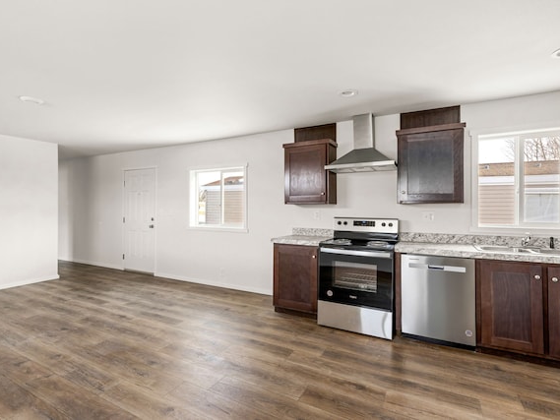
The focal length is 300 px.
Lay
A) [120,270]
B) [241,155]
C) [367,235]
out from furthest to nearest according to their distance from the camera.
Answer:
[120,270], [241,155], [367,235]

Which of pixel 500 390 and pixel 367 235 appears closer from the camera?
pixel 500 390

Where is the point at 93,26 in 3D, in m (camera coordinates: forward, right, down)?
(1.88, -1.18, -1.16)

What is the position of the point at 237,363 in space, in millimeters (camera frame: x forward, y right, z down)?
(2509, -356, 1288)

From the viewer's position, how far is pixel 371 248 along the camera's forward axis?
313 centimetres

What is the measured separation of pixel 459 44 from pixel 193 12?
1810 mm

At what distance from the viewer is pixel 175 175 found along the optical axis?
18.0 ft

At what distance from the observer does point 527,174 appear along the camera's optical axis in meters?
3.15

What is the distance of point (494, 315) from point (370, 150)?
6.64 feet

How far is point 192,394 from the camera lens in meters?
2.08

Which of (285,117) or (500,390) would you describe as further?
(285,117)

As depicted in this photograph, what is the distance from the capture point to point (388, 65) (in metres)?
2.44

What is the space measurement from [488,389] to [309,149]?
2.88 m

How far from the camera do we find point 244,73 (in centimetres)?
255

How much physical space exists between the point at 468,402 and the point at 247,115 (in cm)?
340

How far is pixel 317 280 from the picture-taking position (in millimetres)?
3461

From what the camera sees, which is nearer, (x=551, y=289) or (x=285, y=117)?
(x=551, y=289)

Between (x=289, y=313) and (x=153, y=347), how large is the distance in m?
1.59

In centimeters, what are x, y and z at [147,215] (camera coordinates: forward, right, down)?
(584, -260, 12)

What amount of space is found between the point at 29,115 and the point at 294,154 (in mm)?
3335

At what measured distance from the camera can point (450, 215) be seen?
3366 mm

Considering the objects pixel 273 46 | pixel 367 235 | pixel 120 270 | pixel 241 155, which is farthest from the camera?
pixel 120 270

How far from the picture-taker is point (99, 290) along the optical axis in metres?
4.65
